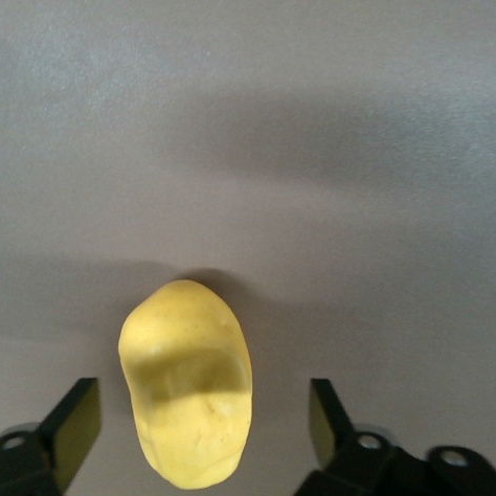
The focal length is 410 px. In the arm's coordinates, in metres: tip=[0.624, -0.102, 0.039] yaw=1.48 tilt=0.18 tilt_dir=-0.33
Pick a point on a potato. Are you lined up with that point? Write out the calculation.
Potato: pixel (188, 381)
Where the gripper would land: (204, 408)
Error right in the image ≈ -0.004 m
Error up in the image ≈ 0.021 m
Image right, in the arm's axes = (cos(yaw), sin(yaw)) = (cos(1.48), sin(1.48)) = (0.091, 0.996)
Image up, in the arm's axes = (-sin(yaw), cos(yaw)) = (-0.996, 0.091)
Move = error right * image right + error up * image up = -0.004 * (0.091, 0.996) + 0.021 * (-0.996, 0.091) = (-0.021, -0.002) m
New position = tip + move = (0.624, -0.102) + (-0.021, -0.002) = (0.603, -0.104) m
Distance to move = sqrt((-0.021)^2 + (-0.002)^2) = 0.021 m
Lined up (within 0.02 m)? 0.021 >= 0.02, so no
